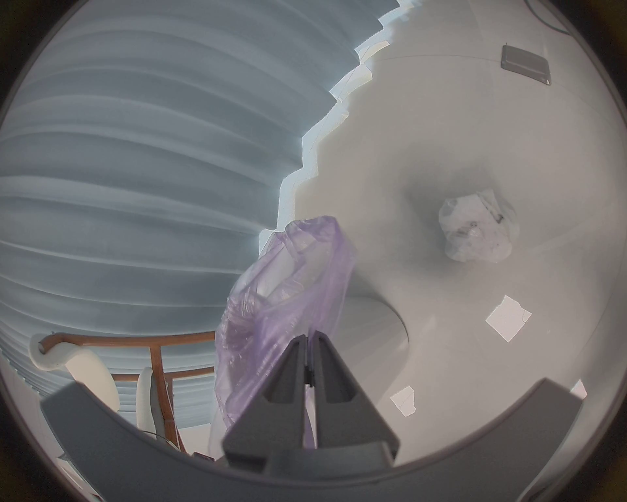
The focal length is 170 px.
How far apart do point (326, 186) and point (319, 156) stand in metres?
0.113

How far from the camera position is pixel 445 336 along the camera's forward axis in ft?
0.650

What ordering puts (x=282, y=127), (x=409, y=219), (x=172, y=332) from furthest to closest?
(x=172, y=332) → (x=282, y=127) → (x=409, y=219)

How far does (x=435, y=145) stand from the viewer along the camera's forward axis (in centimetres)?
23.5

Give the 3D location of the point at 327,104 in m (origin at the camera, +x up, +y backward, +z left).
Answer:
(0.430, -0.398, -0.044)

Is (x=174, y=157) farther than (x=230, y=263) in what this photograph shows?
No

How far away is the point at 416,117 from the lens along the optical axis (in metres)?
0.253

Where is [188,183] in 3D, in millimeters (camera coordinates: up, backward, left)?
(179, -364, 327)

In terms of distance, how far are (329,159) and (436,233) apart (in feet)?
1.067

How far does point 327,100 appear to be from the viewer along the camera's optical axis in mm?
385

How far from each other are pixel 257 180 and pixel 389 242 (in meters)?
0.442

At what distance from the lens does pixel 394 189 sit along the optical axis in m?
0.295

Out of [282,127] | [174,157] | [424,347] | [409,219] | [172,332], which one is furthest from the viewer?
[172,332]

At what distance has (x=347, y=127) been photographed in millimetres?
384

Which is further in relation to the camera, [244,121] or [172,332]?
[172,332]

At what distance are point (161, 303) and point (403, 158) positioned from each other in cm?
81.1

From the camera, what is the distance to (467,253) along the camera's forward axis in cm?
17.9

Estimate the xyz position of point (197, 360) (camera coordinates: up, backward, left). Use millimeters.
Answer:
(-606, -724, 644)

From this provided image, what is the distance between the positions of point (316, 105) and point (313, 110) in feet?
0.058

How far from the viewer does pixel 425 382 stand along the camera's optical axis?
0.665 ft

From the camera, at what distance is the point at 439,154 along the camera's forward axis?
23.0 cm

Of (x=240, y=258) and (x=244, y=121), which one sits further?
(x=240, y=258)

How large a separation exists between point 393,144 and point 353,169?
105 mm
